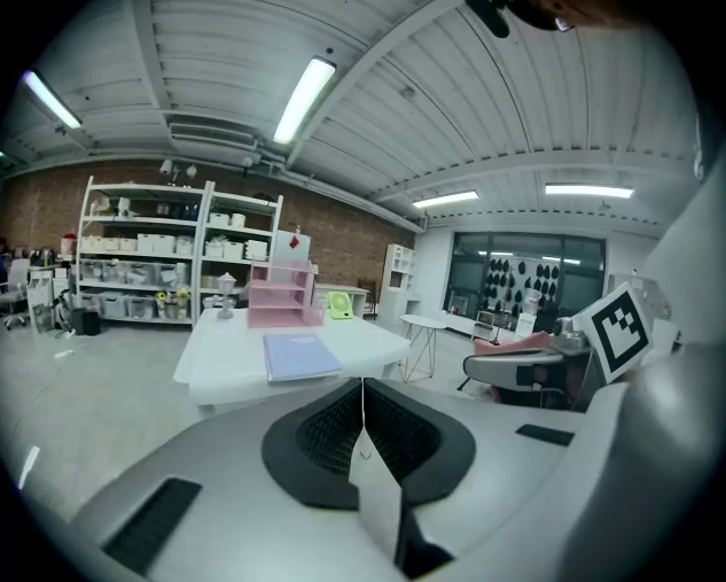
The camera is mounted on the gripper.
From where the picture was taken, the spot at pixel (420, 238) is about 4.8 m away.
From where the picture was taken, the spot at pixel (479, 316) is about 3.4 m away.
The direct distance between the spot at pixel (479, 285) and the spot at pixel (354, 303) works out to 3.0 m.
